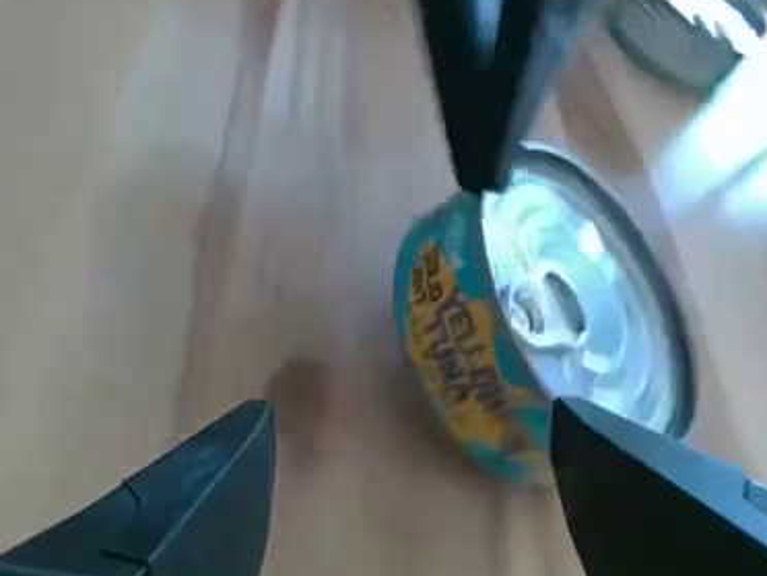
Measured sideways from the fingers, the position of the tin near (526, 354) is 2.5 centimeters to the right.
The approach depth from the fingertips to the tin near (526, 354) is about 3.6 centimeters.
